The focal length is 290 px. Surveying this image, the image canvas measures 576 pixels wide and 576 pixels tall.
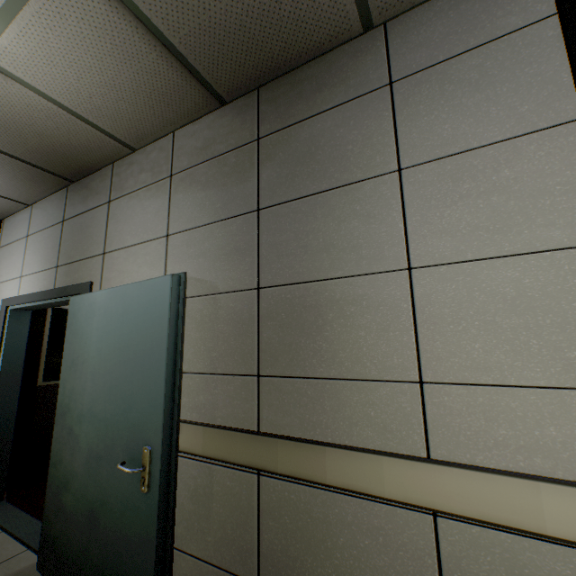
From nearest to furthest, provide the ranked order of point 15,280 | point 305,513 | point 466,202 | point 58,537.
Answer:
point 466,202 < point 305,513 < point 58,537 < point 15,280

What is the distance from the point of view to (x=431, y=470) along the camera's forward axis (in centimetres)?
110

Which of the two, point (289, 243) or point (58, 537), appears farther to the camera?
point (58, 537)

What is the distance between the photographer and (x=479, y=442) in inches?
42.4

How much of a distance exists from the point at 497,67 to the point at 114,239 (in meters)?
2.74

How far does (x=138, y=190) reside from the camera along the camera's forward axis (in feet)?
7.94

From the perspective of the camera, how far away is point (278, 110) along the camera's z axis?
1807 mm

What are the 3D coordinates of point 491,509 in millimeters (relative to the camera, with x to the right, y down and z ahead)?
(705, 767, 996)

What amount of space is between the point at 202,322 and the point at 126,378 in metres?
0.59

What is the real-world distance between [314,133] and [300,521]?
6.57 ft

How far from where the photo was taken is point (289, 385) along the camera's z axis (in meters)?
1.48

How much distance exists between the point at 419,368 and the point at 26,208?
460cm

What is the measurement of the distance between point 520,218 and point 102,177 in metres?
3.23

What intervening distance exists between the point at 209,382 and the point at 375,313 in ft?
3.51

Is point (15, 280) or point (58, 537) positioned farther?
point (15, 280)

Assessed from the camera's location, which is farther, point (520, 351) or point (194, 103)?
point (194, 103)

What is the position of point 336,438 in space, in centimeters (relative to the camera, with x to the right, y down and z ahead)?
(22, 70, 133)

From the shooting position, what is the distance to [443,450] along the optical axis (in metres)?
1.13

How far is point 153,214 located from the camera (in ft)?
7.43

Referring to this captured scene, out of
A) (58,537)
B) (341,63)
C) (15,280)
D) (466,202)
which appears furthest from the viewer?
(15,280)

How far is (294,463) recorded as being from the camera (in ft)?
4.45

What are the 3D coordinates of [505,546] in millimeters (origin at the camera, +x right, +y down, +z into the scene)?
(753, 897, 998)

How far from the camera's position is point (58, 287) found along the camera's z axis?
2.83m
